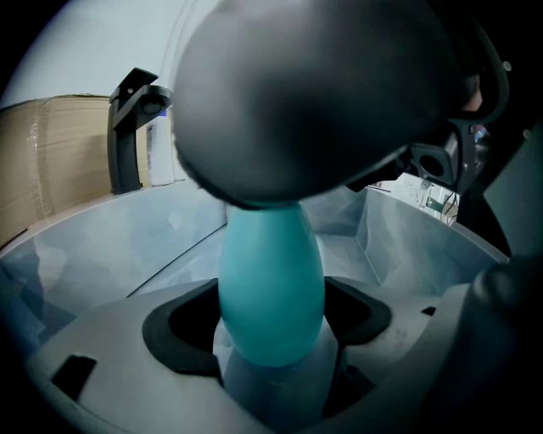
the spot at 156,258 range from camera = 6.1 inches
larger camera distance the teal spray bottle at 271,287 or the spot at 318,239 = the spot at 318,239
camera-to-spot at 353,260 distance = 7.9 inches
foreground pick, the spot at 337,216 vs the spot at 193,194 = the spot at 193,194
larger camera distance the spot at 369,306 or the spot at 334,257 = the spot at 334,257
